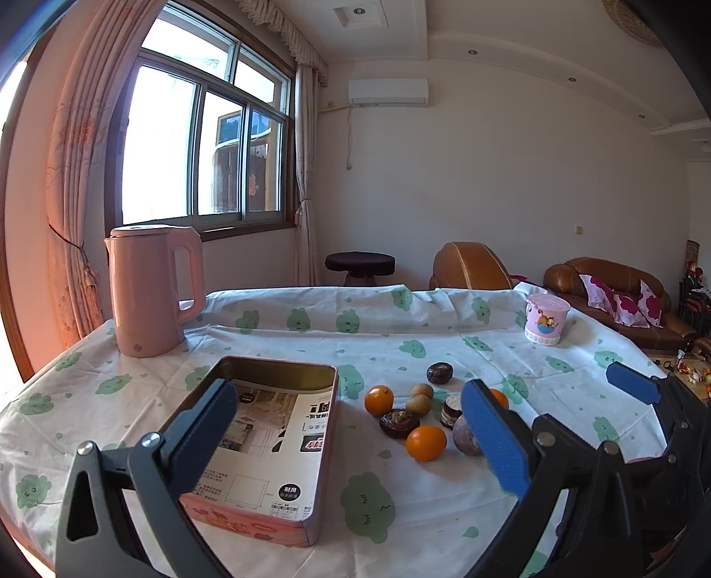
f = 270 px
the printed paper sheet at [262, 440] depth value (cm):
24.3
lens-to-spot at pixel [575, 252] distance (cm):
207.7
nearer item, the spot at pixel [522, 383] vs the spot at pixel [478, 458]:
spot at pixel [478, 458]
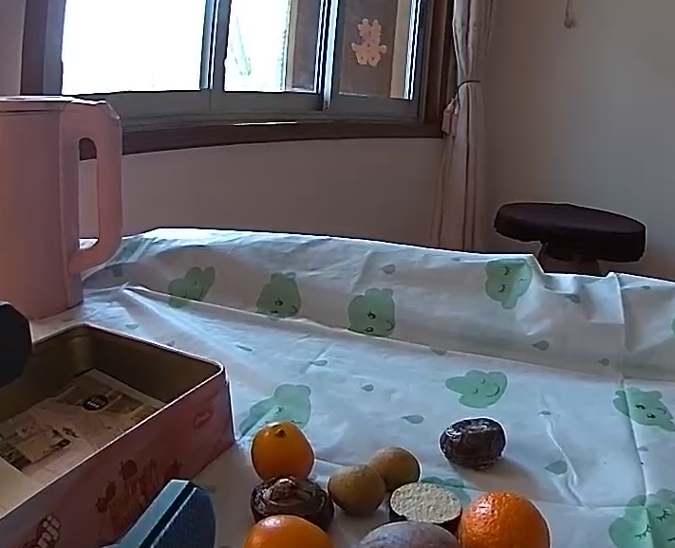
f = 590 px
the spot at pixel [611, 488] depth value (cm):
28.3
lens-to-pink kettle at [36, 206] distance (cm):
51.9
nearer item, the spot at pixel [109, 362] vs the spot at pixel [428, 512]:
spot at pixel [428, 512]
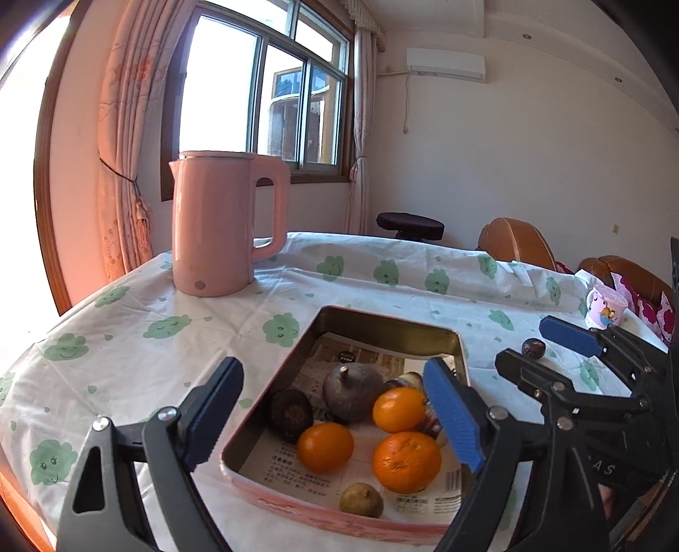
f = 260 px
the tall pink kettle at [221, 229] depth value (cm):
33.9
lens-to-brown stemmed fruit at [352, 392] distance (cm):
17.7
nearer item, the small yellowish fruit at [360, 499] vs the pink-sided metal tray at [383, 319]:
small yellowish fruit
